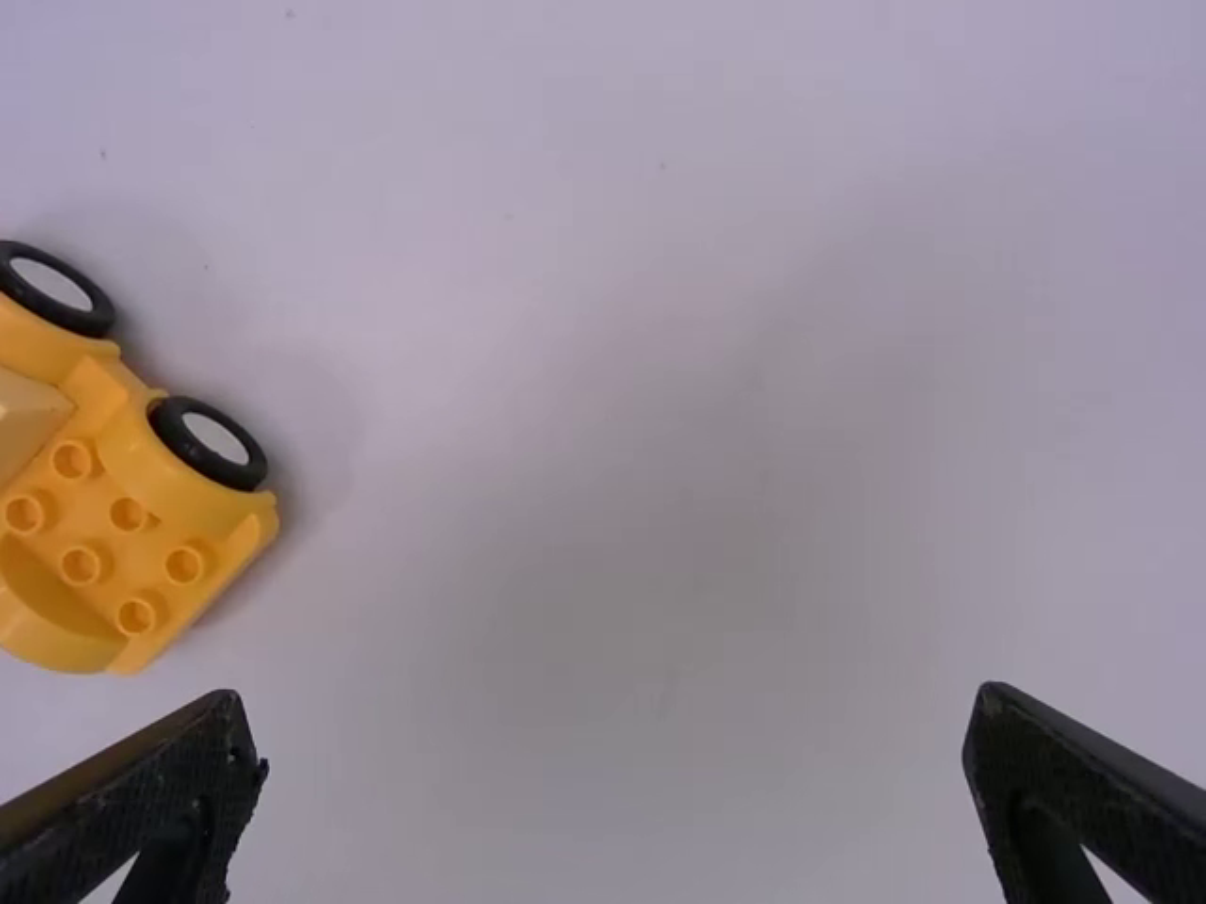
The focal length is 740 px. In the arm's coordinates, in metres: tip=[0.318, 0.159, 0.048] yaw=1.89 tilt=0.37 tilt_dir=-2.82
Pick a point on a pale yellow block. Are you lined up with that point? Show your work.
Pale yellow block: at (34, 409)
Going straight down, the gripper lands at: (611, 574)
Offset right in the picture ≈ -0.113 m
Offset up in the picture ≈ 0.043 m
Picture right, in the arm's axes = (cos(yaw), sin(yaw)) = (cos(1.89), sin(1.89)) = (-0.314, 0.949)
Picture up, in the arm's axes = (-sin(yaw), cos(yaw)) = (-0.949, -0.314)
Move = offset right × picture right + offset up × picture up = -0.113 × (-0.314, 0.949) + 0.043 × (-0.949, -0.314) = (-0.005, -0.121) m
Target = tip + move = (0.318, 0.159) + (-0.005, -0.121) = (0.313, 0.038) m
Distance to move = √((-0.005)² + (-0.121)²) = 0.121 m
Lined up (within 0.02 m)? 0.121 ≥ 0.02, so no
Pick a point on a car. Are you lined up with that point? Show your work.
Car: at (136, 503)
Going straight down, the gripper lands at: (611, 574)
Offset right in the picture ≈ -0.101 m
Offset up in the picture ≈ 0.022 m
Picture right, in the arm's axes = (cos(yaw), sin(yaw)) = (cos(1.89), sin(1.89)) = (-0.314, 0.949)
Picture up, in the arm's axes = (-sin(yaw), cos(yaw)) = (-0.949, -0.314)
Move = offset right × picture right + offset up × picture up = -0.101 × (-0.314, 0.949) + 0.022 × (-0.949, -0.314) = (0.011, -0.103) m
Target = tip + move = (0.318, 0.159) + (0.011, -0.103) = (0.329, 0.056) m
Distance to move = √(0.011² + (-0.103)²) = 0.104 m
Lined up (within 0.02 m)? 0.104 ≥ 0.02, so no
